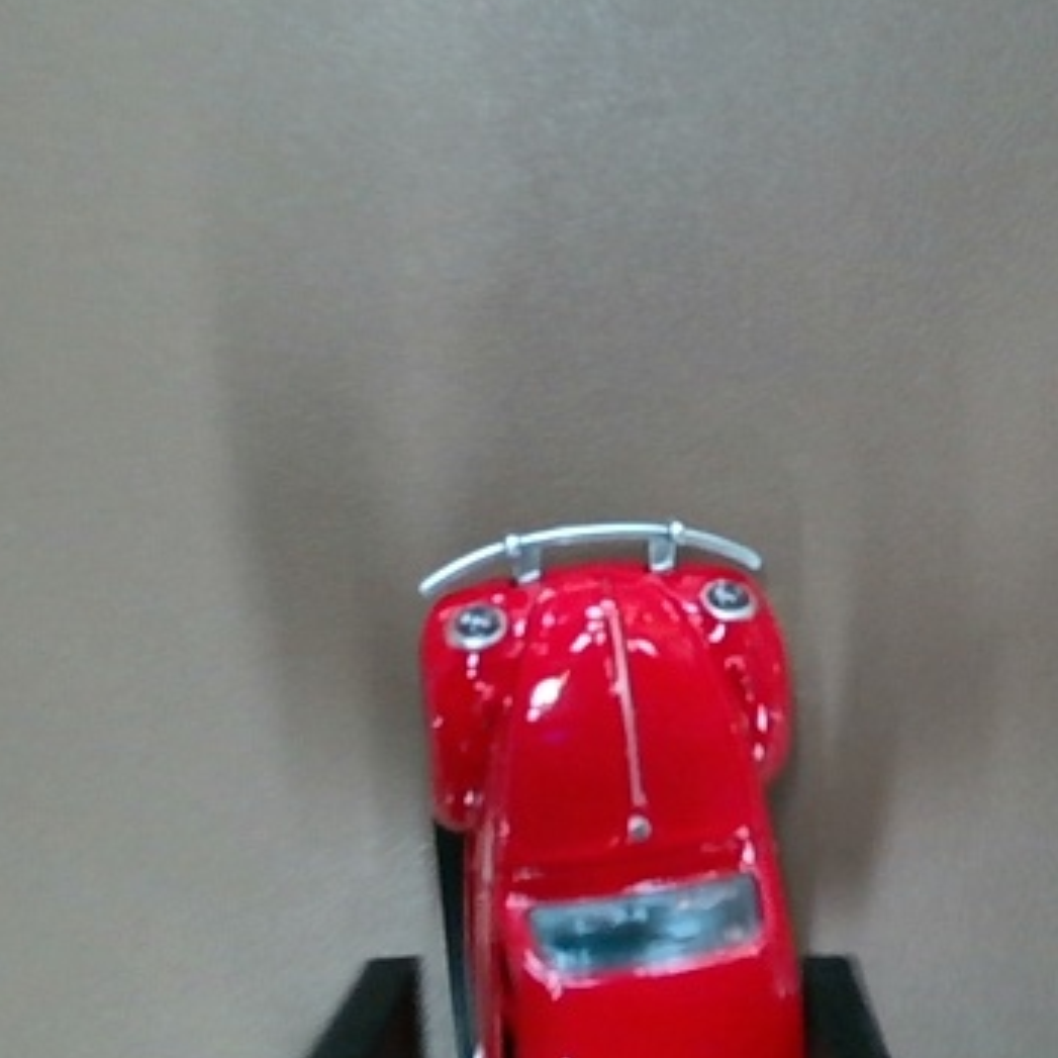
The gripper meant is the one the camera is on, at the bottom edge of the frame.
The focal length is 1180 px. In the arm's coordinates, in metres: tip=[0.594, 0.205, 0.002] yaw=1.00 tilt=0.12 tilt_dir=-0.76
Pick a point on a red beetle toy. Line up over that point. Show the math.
Red beetle toy: at (604, 695)
Where the gripper would land: (611, 1015)
Offset right in the image ≈ 0.003 m
Offset up in the image ≈ 0.052 m
Image right, in the arm's axes = (cos(yaw), sin(yaw)) = (cos(1.00), sin(1.00)) = (0.540, 0.841)
Image up, in the arm's axes = (-sin(yaw), cos(yaw)) = (-0.841, 0.540)
Move = offset right * image right + offset up * image up = 0.003 * (0.540, 0.841) + 0.052 * (-0.841, 0.540) = (-0.042, 0.031) m
Target = tip + move = (0.594, 0.205) + (-0.042, 0.031) = (0.552, 0.236) m
Distance to move = sqrt((-0.042)^2 + 0.031^2) = 0.052 m
Lined up to begin with (within 0.02 m)? 0.052 >= 0.02, so no
